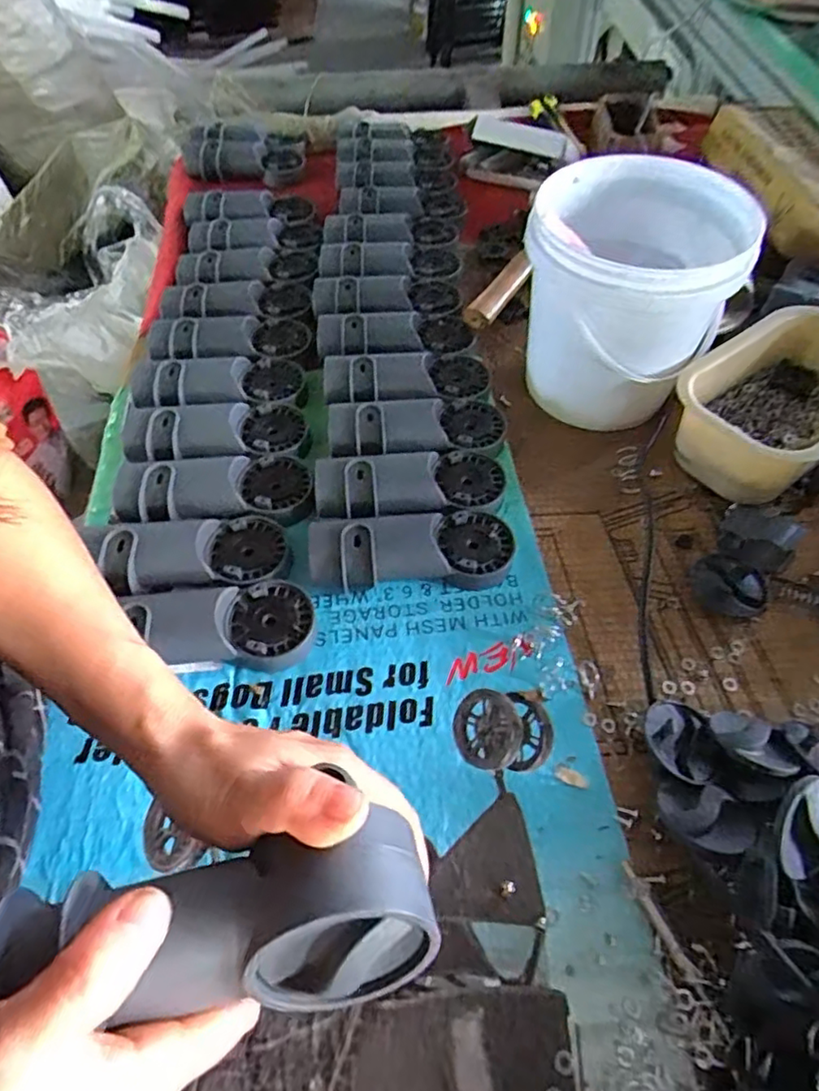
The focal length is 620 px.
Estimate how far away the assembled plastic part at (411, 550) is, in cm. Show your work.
Opposite edges: (306, 552), (515, 550)
True size ≈ 16.7 cm
Size in pixels = √((515 − 306)² + (552 − 550)²) = 209 px
Depth = focal length × true size ÷ size in pixels = 620 × 16.7 ÷ 209 = 49.5 cm
